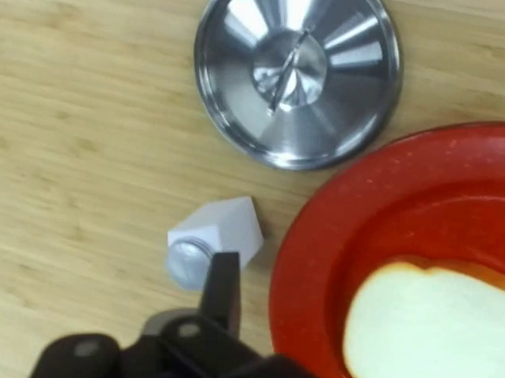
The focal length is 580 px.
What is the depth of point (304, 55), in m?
0.330
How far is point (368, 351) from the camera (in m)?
0.364
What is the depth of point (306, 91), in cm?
33.8
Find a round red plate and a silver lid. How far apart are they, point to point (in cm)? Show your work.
Round red plate: pixel (501, 196), depth ≈ 32.7 cm
Silver lid: pixel (189, 253), depth ≈ 33.2 cm
Gap across the image ≈ 18.0 cm
Depth gap = 33.2 - 32.7 = 0.5 cm
Total distance = √(gap across the image² + depth gap²) = √(18.0² + 0.5²) = 18.0 cm
